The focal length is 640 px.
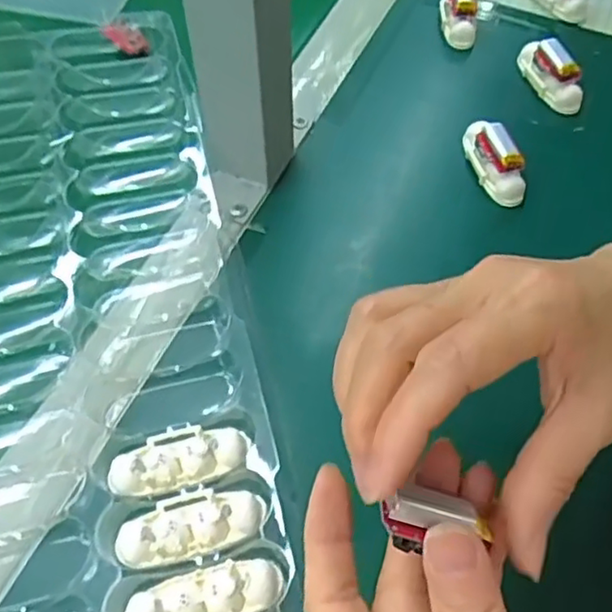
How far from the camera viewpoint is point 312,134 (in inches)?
16.70

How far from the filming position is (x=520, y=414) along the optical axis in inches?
8.01

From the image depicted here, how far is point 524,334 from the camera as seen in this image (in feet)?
0.592

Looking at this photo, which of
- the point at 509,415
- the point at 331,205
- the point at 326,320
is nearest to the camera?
the point at 509,415

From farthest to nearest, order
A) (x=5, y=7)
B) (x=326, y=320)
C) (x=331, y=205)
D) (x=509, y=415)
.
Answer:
(x=5, y=7) > (x=331, y=205) > (x=326, y=320) > (x=509, y=415)

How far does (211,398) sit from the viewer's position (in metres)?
0.355

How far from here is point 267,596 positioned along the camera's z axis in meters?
0.264

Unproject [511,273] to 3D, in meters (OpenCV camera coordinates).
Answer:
(0.064, -0.010, 0.198)

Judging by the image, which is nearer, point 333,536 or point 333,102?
point 333,536

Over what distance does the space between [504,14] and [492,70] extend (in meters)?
0.066

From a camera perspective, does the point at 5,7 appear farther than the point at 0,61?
Yes

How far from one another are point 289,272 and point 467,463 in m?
0.183

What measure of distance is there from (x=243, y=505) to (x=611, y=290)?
178mm

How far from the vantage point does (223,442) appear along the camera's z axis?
0.301 meters

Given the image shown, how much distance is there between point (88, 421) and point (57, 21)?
0.345 meters

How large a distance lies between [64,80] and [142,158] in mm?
85

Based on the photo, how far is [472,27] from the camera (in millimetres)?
461

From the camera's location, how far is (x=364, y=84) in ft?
1.467

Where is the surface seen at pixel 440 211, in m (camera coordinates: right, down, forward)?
(0.083, -0.058, 0.393)

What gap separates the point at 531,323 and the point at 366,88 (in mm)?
308

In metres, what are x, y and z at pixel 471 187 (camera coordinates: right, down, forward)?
(0.104, -0.074, 0.401)

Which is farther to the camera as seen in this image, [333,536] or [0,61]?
[0,61]

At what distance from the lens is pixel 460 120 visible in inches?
16.64
